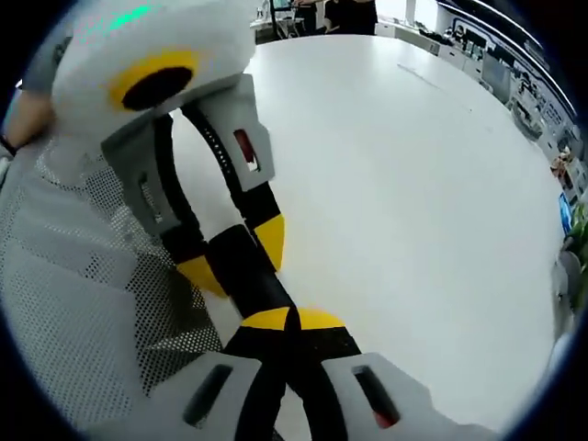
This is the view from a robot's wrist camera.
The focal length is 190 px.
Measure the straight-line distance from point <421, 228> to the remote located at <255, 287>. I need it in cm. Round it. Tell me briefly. Close to 15 centimetres.
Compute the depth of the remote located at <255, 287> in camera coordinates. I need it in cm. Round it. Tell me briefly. Estimated at 12 centimetres.
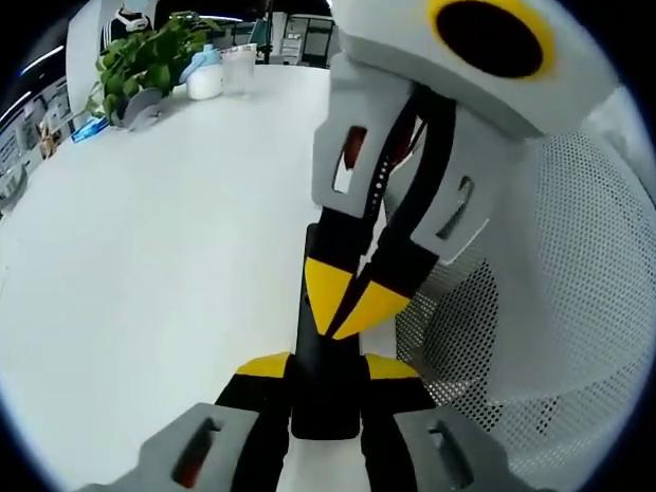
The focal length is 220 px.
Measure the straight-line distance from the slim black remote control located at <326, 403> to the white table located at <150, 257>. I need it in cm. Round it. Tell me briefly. Close to 17 centimetres.
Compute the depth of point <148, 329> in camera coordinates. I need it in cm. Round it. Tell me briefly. Estimated at 11 centimetres.
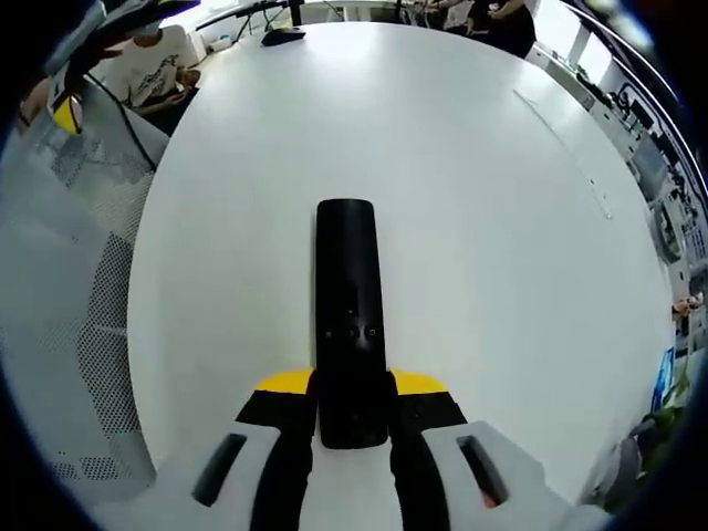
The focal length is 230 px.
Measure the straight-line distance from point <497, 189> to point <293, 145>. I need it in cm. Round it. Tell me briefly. Close to 19 centimetres.
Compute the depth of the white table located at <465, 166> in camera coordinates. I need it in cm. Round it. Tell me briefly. Estimated at 18 centimetres.
